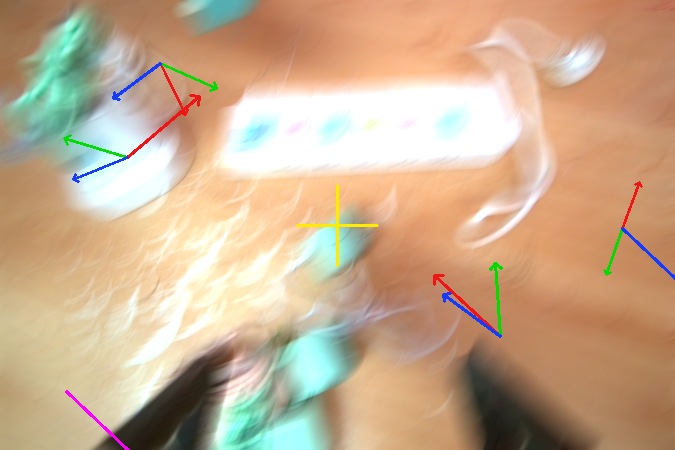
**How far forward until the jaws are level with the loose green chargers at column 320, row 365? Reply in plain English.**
Projected onto the approach axis, the distance from the fingertips to the loose green chargers at column 320, row 365 comes to 2.7 inches.

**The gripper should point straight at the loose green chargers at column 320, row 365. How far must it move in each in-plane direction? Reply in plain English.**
In its own frame, the gripper should go toward the loose green chargers at column 320, row 365 by 0.6 inches left and 4.0 inches down.

